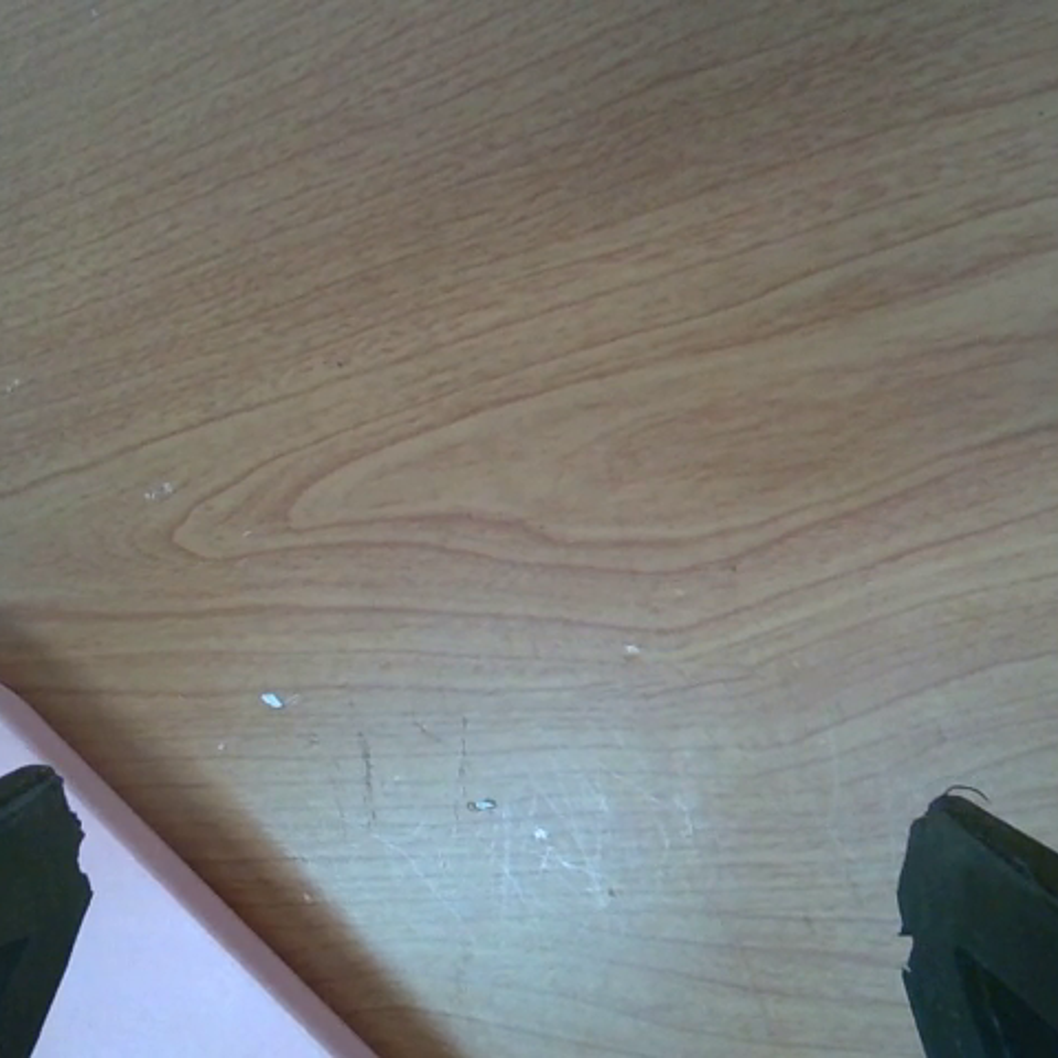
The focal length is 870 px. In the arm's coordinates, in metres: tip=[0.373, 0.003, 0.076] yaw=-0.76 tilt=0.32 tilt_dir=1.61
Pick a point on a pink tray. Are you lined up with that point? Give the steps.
Pink tray: pixel (170, 975)
Going straight down, the gripper lands at: (585, 634)
Offset right in the picture ≈ -0.094 m
Offset up in the picture ≈ -0.091 m
Picture right, in the arm's axes = (cos(yaw), sin(yaw)) = (cos(-0.76), sin(-0.76)) = (0.725, -0.689)
Picture up, in the arm's axes = (-sin(yaw), cos(yaw)) = (0.689, 0.725)
Move = offset right * picture right + offset up * picture up = -0.094 * (0.725, -0.689) + (-0.091) * (0.689, 0.725) = (-0.131, -0.001) m
Goal = tip + move = (0.373, 0.003) + (-0.131, -0.001) = (0.242, 0.002) m
Distance to move = sqrt((-0.131)^2 + (-0.001)^2) = 0.131 m
Lined up (within 0.02 m)? 0.131 >= 0.02, so no
